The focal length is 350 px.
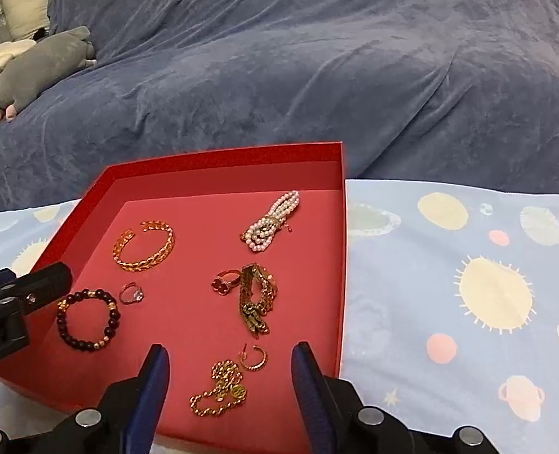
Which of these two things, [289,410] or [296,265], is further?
[296,265]

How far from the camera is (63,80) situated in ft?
3.130

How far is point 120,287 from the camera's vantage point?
267 millimetres

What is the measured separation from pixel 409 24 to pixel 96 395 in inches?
39.24

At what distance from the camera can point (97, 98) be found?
767 millimetres

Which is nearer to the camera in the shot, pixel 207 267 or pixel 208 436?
pixel 208 436

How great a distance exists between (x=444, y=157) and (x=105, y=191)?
642 mm

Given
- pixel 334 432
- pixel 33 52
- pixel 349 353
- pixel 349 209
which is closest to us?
pixel 334 432

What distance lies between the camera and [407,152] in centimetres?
68.9

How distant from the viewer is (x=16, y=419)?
0.575ft

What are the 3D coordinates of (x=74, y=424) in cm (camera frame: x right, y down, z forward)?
(-4.7, 4.6, 6.1)

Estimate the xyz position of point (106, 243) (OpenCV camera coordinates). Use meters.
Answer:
(-0.171, 0.014, 0.313)

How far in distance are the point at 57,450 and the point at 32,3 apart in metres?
1.931

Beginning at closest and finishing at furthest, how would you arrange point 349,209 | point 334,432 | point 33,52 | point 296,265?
point 334,432 → point 296,265 → point 349,209 → point 33,52

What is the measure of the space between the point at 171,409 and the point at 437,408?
6.34 inches

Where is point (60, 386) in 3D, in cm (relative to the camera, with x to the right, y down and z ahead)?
(-15.8, 11.6, 19.7)

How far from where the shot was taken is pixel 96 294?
0.845ft

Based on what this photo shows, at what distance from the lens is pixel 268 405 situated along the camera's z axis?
0.182 meters

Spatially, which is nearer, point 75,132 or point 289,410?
point 289,410

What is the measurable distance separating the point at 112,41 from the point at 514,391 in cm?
146.0

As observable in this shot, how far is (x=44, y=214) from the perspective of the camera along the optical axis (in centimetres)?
36.8

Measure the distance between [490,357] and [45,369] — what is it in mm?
323

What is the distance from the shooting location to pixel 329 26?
0.805m
